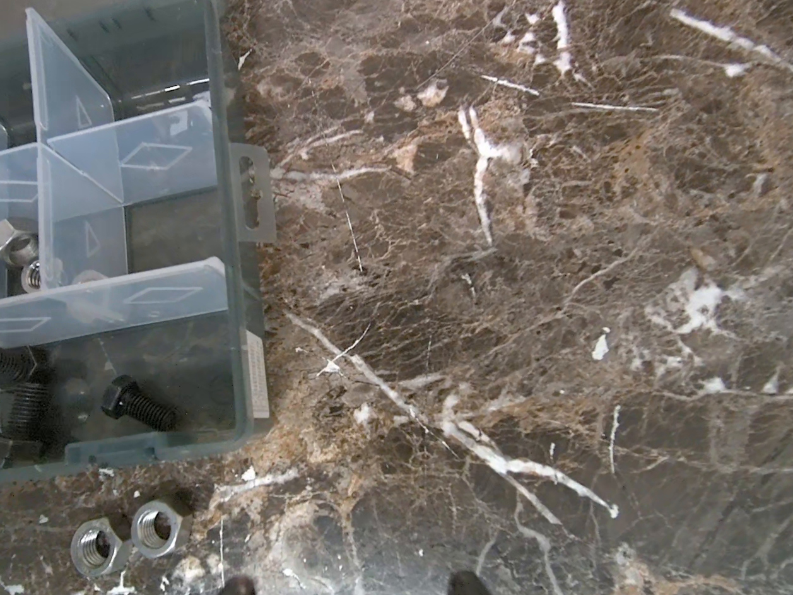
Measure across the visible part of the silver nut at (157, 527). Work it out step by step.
True size ~ 2.8 cm
Edge pixels: (132, 536), (191, 517)
Apparent size = sqrt((191 - 132)**2 + (536 - 517)**2) = 62 px
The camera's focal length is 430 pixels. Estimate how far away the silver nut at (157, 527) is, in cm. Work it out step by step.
Depth = focal length * true size / apparent size = 430 * 2.8 / 62 = 19.4 cm
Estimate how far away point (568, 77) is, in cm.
21.6
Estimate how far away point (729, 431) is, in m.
0.183
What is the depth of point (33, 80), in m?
0.182
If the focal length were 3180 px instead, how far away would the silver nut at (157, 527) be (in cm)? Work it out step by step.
Depth = focal length * true size / apparent size = 3180 * 2.8 / 62 = 143.6 cm
